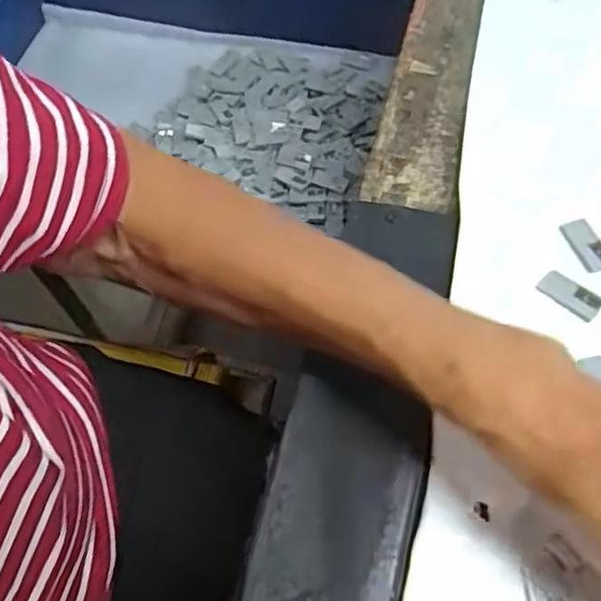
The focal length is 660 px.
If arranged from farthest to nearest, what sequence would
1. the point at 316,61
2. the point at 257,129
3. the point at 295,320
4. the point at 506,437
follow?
1. the point at 316,61
2. the point at 257,129
3. the point at 295,320
4. the point at 506,437

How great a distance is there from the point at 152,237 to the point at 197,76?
428mm

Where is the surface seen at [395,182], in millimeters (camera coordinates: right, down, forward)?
(49, -62, 344)

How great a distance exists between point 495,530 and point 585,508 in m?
0.08

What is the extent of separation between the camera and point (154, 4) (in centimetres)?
66.0

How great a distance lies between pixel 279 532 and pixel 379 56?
49.3cm

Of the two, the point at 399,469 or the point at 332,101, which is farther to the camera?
the point at 332,101

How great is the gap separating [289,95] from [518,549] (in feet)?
1.47

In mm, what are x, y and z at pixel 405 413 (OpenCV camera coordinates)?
(42, 45, 267)

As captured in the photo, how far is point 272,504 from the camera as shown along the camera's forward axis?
25.8 centimetres

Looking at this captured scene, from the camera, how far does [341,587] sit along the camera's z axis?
242 millimetres

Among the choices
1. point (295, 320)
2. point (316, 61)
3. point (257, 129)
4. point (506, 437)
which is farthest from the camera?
point (316, 61)

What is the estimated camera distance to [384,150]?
356 mm

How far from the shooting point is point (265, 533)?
0.833 feet

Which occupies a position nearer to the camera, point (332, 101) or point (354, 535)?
point (354, 535)

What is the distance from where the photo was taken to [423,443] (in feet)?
0.86

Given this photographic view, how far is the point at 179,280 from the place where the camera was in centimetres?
26.2

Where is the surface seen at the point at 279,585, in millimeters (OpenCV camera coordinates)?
(-8, 106, 244)

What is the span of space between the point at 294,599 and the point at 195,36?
0.57 m

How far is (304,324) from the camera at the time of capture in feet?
0.78

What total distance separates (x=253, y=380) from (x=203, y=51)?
0.34 metres

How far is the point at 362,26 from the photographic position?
1.983 feet

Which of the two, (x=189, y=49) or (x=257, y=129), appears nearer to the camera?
(x=257, y=129)
